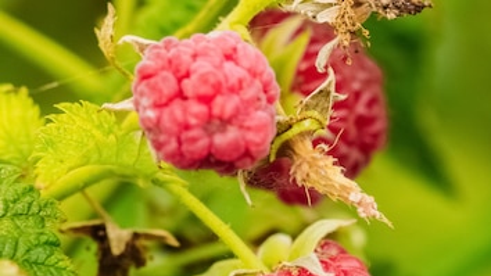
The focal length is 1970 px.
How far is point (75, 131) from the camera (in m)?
0.187
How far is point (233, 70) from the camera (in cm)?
17.9
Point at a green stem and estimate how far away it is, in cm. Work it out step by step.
Pixel: (210, 221)
Edge pixels: (161, 174), (264, 271)
Apparent span = sqrt((264 - 161)^2 + (271 - 174)^2) = 141 px
Actual span: about 1.4 cm
Depth = focal length * actual span / apparent span = 1970 * 1.4 / 141 = 19.6 cm
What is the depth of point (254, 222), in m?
0.215
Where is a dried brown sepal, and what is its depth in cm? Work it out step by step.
Pixel: (328, 176)
Edge pixels: (287, 143), (390, 226)
Apparent span = sqrt((390 - 287)^2 + (226 - 143)^2) = 132 px
Actual span: about 1.2 cm
Depth = focal length * actual span / apparent span = 1970 * 1.2 / 132 = 17.9 cm
